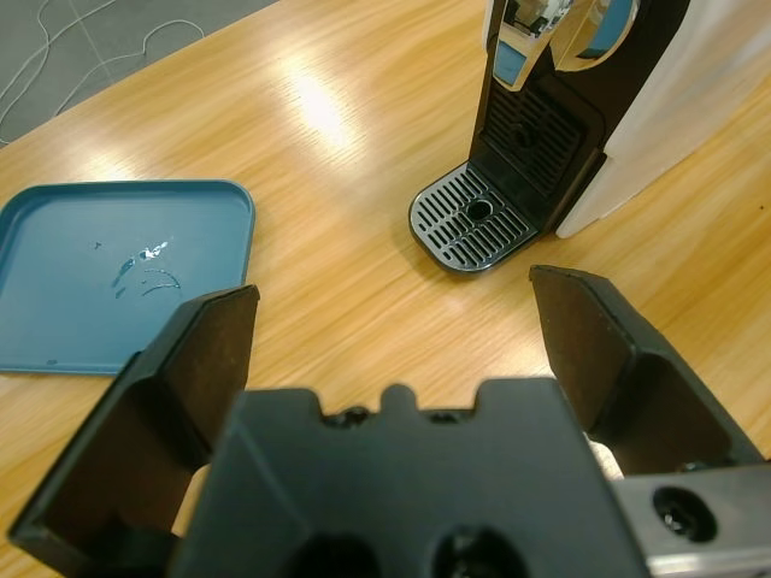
Would swinging the camera left bring the white coffee machine seen at (604, 90) closer to the middle of the image?
Answer: no
Suppose the white coffee machine seen at (604, 90) and a cup placed at the exact middle of the image trade positions. Which way does the cup travel, left or right?
Answer: right
